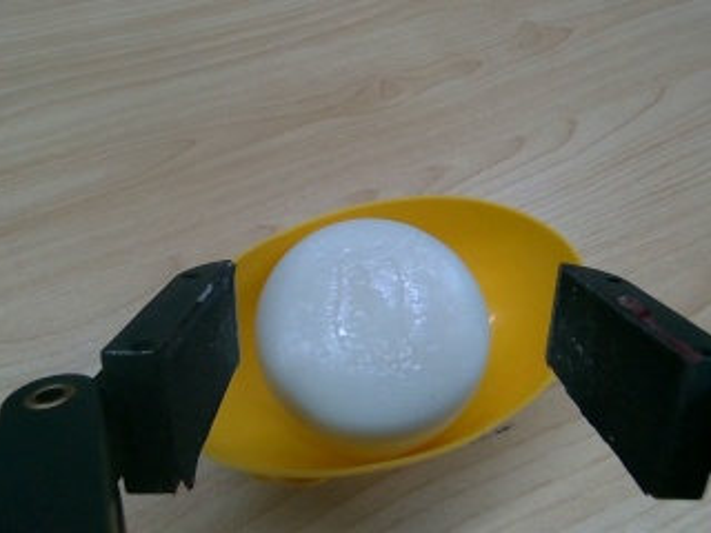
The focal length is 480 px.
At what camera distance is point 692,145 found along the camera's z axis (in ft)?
0.83

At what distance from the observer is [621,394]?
8.0 centimetres

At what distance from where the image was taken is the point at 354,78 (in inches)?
10.26

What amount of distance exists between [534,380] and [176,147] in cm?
18.9

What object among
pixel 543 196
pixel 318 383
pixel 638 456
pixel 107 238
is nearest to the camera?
pixel 638 456

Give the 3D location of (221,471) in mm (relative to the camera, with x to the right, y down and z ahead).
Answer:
(-46, 71, 164)

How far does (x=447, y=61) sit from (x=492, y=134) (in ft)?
0.19

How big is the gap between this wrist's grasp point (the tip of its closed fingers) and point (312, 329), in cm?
2.4

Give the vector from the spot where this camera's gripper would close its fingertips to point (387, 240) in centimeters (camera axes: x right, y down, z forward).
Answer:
(0.2, -1.5, 2.5)

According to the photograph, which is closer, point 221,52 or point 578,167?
point 578,167

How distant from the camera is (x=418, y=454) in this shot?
120 millimetres

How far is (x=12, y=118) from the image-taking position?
23.3cm

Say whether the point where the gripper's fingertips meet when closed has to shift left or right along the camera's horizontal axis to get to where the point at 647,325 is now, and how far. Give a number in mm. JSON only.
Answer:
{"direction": "right", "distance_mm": 38}

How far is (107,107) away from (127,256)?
90 mm

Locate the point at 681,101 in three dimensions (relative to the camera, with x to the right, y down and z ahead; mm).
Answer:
(180, -92, 269)

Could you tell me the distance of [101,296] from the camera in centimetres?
19.2

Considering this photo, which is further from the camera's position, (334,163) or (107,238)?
(334,163)

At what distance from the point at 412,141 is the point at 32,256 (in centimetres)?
17.9

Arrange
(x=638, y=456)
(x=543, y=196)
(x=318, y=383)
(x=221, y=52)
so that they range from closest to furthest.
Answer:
(x=638, y=456) → (x=318, y=383) → (x=543, y=196) → (x=221, y=52)

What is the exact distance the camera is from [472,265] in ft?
0.54

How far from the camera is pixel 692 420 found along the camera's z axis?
0.07 meters

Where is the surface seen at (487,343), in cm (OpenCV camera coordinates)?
(3.5, 2.0, 12.9)

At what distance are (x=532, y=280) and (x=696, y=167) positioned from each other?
0.510ft

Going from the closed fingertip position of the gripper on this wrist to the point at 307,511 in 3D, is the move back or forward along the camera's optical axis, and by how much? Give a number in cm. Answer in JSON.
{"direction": "forward", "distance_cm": 4.7}

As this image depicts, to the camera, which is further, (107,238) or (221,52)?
(221,52)

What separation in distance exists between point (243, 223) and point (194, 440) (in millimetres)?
147

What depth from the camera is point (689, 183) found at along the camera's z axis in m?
0.24
